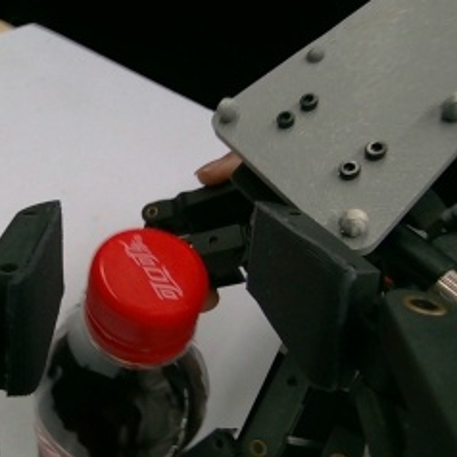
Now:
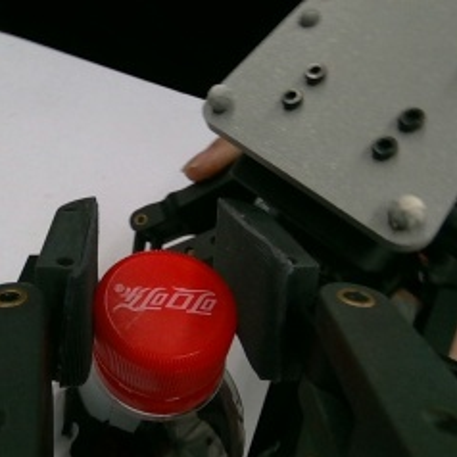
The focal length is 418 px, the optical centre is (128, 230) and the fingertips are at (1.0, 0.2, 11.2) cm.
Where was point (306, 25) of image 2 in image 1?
[311, 61]
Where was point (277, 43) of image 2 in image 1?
[285, 71]
